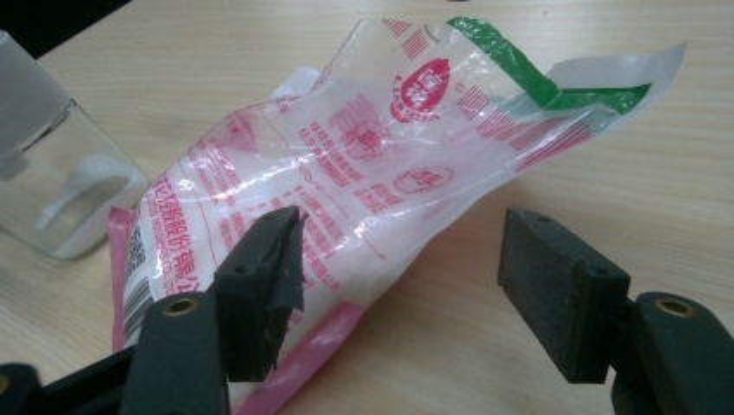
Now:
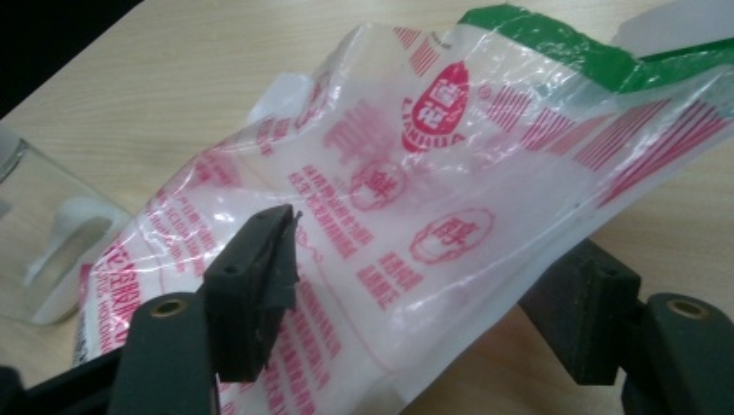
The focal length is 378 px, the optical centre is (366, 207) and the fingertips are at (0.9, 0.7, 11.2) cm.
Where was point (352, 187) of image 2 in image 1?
[347, 141]
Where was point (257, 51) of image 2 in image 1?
[265, 49]
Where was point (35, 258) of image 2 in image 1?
[48, 204]
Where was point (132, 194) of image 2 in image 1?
[147, 158]
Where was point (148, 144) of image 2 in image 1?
[158, 119]
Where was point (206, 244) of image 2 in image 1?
[233, 181]
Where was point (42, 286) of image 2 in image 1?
[59, 230]
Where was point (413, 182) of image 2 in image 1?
[396, 143]
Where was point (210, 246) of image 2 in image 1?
[236, 183]
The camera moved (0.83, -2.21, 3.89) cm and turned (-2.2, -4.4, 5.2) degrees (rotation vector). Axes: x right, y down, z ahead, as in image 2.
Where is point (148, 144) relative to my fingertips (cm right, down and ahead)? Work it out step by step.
Same point in image 1: (158, 119)
Lens distortion: small
Without the rotation = (158, 119) rotated by (2.2, 4.4, -5.2) degrees = (185, 125)
Parallax in x = 185 - 148 = 37 px
Pixels from centre = 185 - 366 = -181 px
Depth = (focal length × move right - pixels from centre × move ahead) / parallax = (378 × 0.83 - (-181) × 3.89) / 37 = (313.74 - (-704.09)) / 37 = 1017.83 / 37 = 27.5 cm
Right of the camera ≈ -16.0 cm
Down from the camera ≈ -4.7 cm
From the fingertips = (right, down, depth) - fingertips = (-16.0, -4.7, 27.5) - (0.9, 0.7, 11.2) = (-16.9, -5.4, 16.3) cm
If I closed now, would that point be between the fingertips? no
